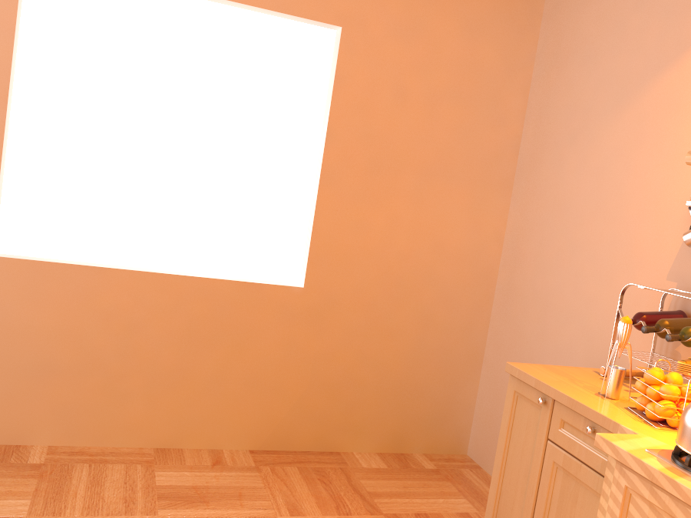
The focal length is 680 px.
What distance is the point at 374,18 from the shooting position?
138 inches

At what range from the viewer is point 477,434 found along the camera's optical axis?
396 centimetres

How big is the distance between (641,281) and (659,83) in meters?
0.85

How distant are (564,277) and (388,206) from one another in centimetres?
99

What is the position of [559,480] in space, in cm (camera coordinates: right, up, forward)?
(72, -75, 230)

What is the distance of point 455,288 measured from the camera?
12.7 feet

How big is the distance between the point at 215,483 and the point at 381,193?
1679 millimetres

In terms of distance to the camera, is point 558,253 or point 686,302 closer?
point 686,302

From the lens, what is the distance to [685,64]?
2747mm

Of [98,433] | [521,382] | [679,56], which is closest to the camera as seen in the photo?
[521,382]

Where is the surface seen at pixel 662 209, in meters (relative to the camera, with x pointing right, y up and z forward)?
(1.30, 0.20, 2.78)

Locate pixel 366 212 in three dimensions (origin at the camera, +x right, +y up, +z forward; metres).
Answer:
(0.11, 0.25, 3.64)

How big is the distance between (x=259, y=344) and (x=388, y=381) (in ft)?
2.54

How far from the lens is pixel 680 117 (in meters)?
2.74

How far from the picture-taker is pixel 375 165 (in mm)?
3622

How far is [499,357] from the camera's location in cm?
383

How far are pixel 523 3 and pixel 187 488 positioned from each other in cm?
305

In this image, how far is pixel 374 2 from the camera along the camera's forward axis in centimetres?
350

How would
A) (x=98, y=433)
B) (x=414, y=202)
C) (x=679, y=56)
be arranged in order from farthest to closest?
(x=414, y=202)
(x=98, y=433)
(x=679, y=56)

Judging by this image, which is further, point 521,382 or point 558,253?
point 558,253

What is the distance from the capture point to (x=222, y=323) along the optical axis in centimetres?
350

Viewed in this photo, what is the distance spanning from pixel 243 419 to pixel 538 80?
2.45 m

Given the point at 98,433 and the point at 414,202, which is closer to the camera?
the point at 98,433
